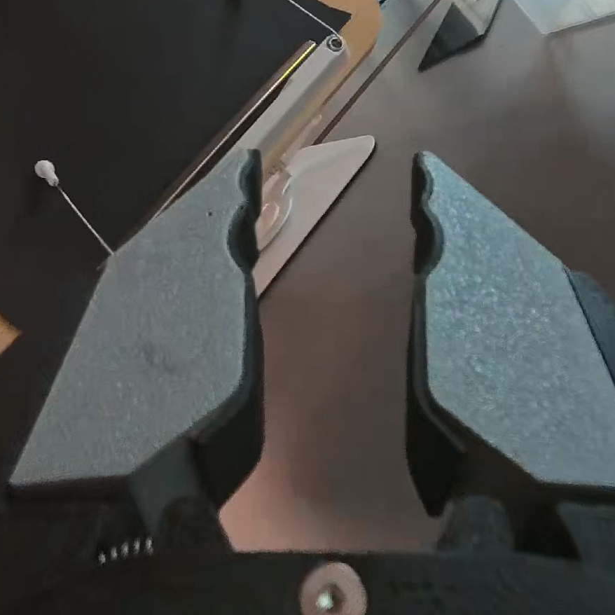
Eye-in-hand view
What is the direct line distance between the point at column 611, row 384 and the point at column 333, row 384? Roughly is fine. Use a full sentence. Answer: The actual distance between the point at column 611, row 384 and the point at column 333, row 384 is close to 8 inches.
Nearer to camera: the point at column 185, row 464, or the point at column 333, row 384? Use a full sentence. Answer: Comparing the point at column 185, row 464 and the point at column 333, row 384, the smaller distance from the camera belongs to the point at column 185, row 464.
Measure the point at column 254, row 59 to the point at column 557, row 589, straight line. Roughly is fine. Reply in plain English. Answer: Straight-line distance, the point at column 254, row 59 to the point at column 557, row 589: 14 inches.
Which is further off, the point at column 113, row 146 or the point at column 611, row 384? Use a full sentence. Answer: Given the point at column 113, row 146 and the point at column 611, row 384, the farther one from the lens is the point at column 113, row 146.
Give an estimate of the distance between the point at column 92, row 467 and the point at column 113, row 146. Roughly is fine. Use a full sentence. Answer: As the crow flies, the point at column 92, row 467 to the point at column 113, row 146 is 12 inches.
What's the z-distance of the point at column 557, row 589 from the camera? Roughly is fine. Use a full sentence. Answer: From where the picture was taken, the point at column 557, row 589 is about 2 inches away.
If I'm looking through this camera, how far away is the point at column 254, row 59? Roughly is fine. Use a full sentence. Answer: The camera sees the point at column 254, row 59 at a depth of 14 inches.
Give me the depth of the point at column 92, row 467. Roughly is fine. Use a full sentence. Answer: The z-distance from the camera to the point at column 92, row 467 is 3 inches.
